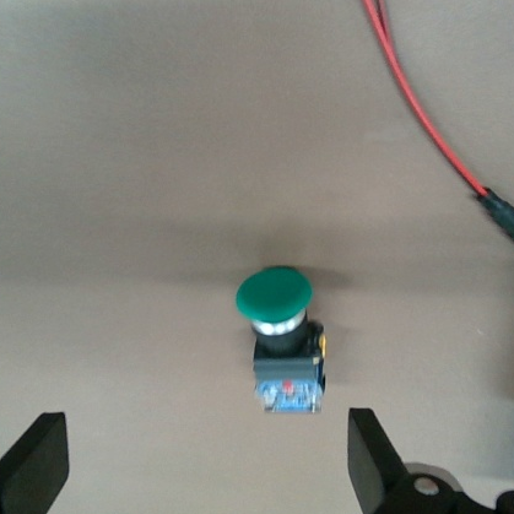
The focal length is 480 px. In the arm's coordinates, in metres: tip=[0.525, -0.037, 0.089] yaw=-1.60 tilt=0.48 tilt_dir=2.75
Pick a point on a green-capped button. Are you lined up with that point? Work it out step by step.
Green-capped button: at (276, 293)
Spot straight below the gripper: (255, 259)
Error right in the picture ≈ 0.013 m
Error up in the picture ≈ -0.007 m
Picture right, in the arm's axes = (cos(yaw), sin(yaw)) = (cos(-1.60), sin(-1.60)) = (-0.029, -1.000)
Picture up, in the arm's axes = (-sin(yaw), cos(yaw)) = (1.000, -0.029)
Move = error right * picture right + error up * picture up = 0.013 * (-0.029, -1.000) + (-0.007) * (1.000, -0.029) = (-0.007, -0.013) m
New position = tip + move = (0.525, -0.037) + (-0.007, -0.013) = (0.518, -0.050) m
Distance to move = sqrt((-0.007)^2 + (-0.013)^2) = 0.015 m
Lined up (within 0.02 m)? 0.015 < 0.02, so yes
